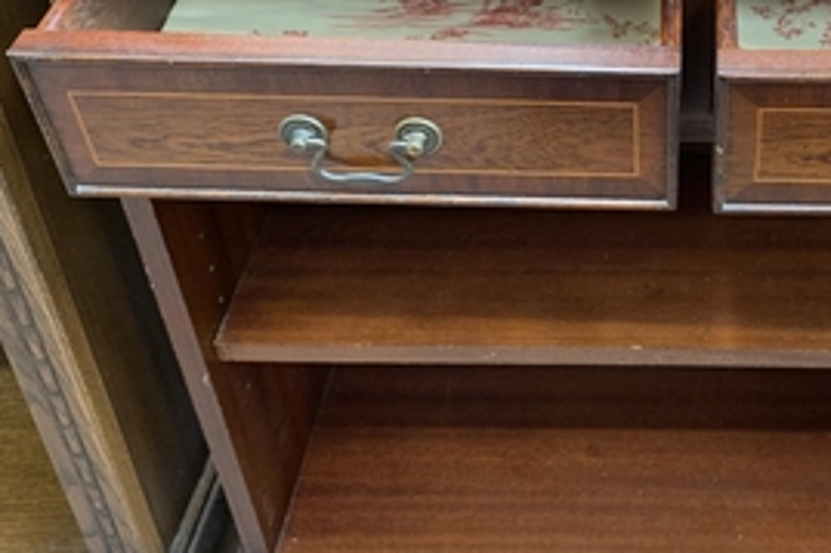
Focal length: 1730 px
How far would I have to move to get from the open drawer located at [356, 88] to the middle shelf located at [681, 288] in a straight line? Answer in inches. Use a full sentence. A straight line from the open drawer located at [356, 88] to the middle shelf located at [681, 288] would be 13.9in long.
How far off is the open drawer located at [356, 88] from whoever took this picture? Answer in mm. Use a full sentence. The open drawer located at [356, 88] lies at roughly 1062mm from the camera.
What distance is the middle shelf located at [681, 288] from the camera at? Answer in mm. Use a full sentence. Measured from the camera, the middle shelf located at [681, 288] is 1310mm away.
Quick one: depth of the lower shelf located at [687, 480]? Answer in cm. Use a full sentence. The lower shelf located at [687, 480] has a depth from the camera of 147.7cm.
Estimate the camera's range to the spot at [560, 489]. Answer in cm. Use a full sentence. The range from the camera to the spot at [560, 489] is 147.2cm.
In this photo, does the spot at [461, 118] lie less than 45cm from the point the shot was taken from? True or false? false
